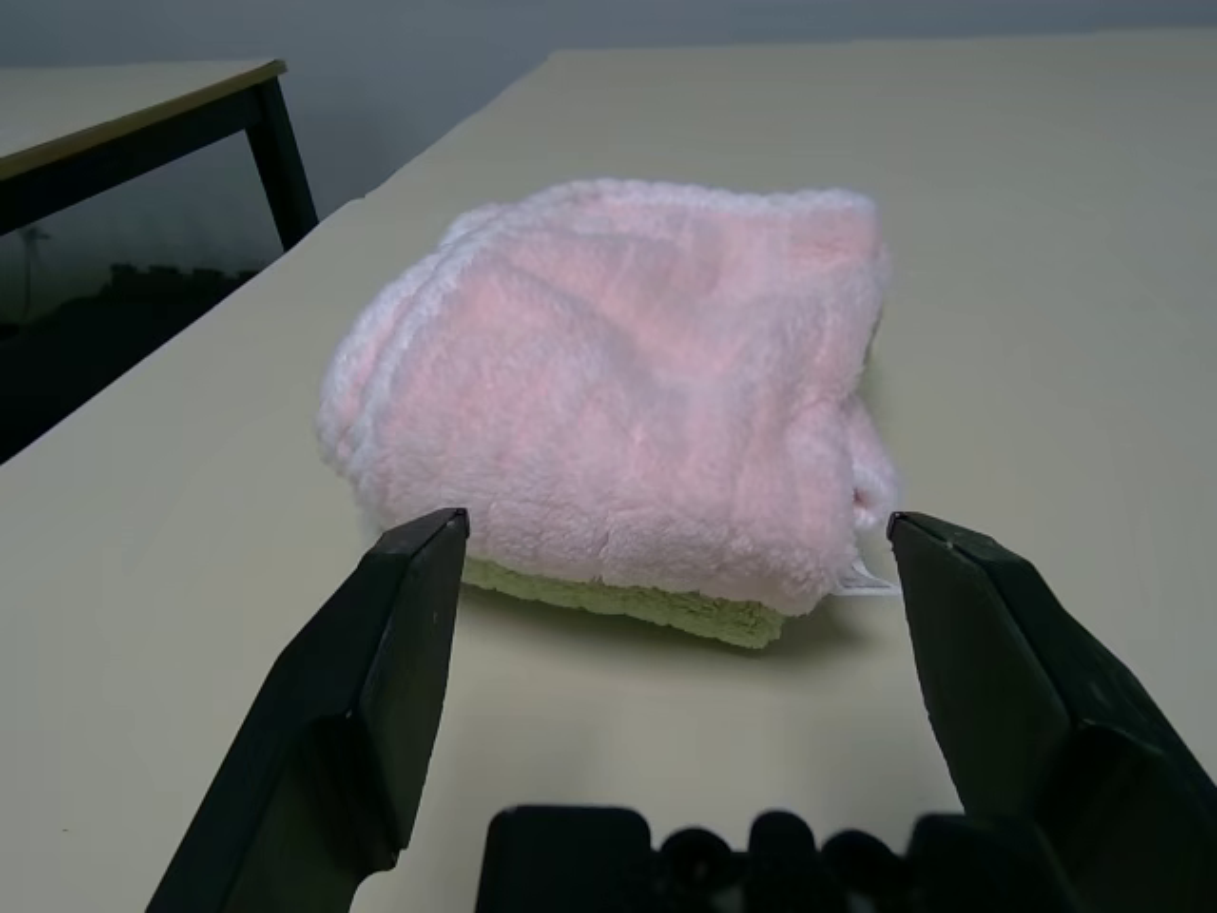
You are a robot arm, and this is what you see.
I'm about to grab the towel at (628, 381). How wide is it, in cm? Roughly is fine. 14 cm
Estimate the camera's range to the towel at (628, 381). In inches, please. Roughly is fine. Estimated at 7 in.
